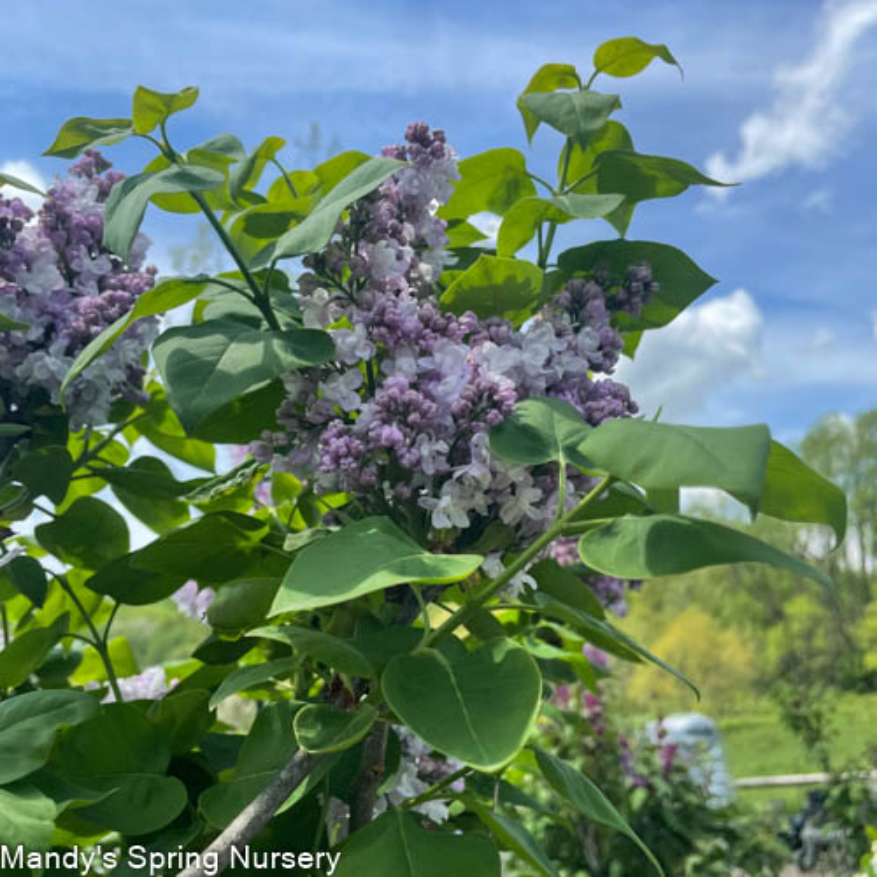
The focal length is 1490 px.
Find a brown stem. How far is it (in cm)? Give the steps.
Pixel: (369, 777)
Opposite edges: (355, 830), (383, 721)
Apparent size = sqrt((383 - 355)**2 + (830 - 721)**2) = 113 px
Actual size ~ 4.6 cm
Distance from the camera = focal length * actual size / apparent size = 1490 * 4.6 / 113 = 60.7 cm
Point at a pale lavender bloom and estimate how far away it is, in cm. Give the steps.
Pixel: (141, 686)
Opposite edges: (86, 688), (176, 679)
Apparent size = sqrt((176 - 86)**2 + (688 - 679)**2) = 90 px
Actual size ~ 5.1 cm
Distance from the camera = focal length * actual size / apparent size = 1490 * 5.1 / 90 = 84.4 cm
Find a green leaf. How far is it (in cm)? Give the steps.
Pixel: (677, 548)
Opposite edges: (579, 541), (830, 579)
Apparent size = sqrt((830 - 579)**2 + (579 - 541)**2) = 254 px
Actual size ~ 8.7 cm
Distance from the camera = focal length * actual size / apparent size = 1490 * 8.7 / 254 = 51.0 cm
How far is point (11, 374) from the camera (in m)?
0.703
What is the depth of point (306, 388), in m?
0.597
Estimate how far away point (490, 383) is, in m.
0.563
